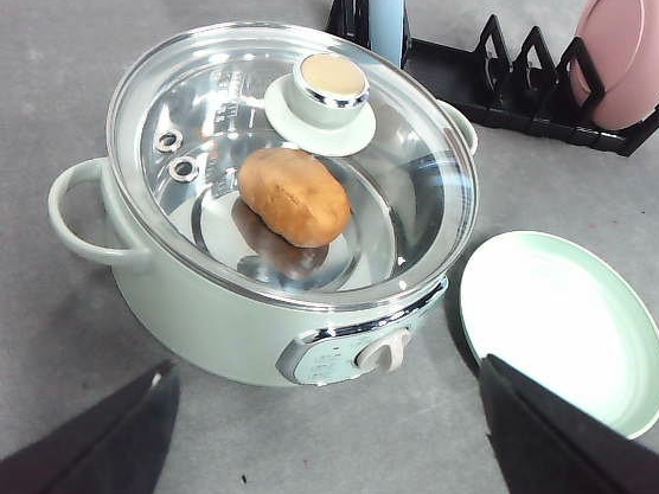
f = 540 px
quick q: the point at (499, 135) farther from cam than the point at (260, 328)? (Y/N)

Y

Compute the depth of the point at (500, 399) in camera coordinates.

approx. 11.1 centimetres

What depth would a depth sensor at the camera report for the point at (219, 203)?

approx. 43.1 centimetres

Depth reading at the point at (93, 442)?

approx. 8.8 centimetres

camera to the point at (596, 248) distance pls

approx. 58.3 centimetres

Quick check: how far is the point at (500, 399) from the point at (499, 135)?

approx. 59.2 centimetres

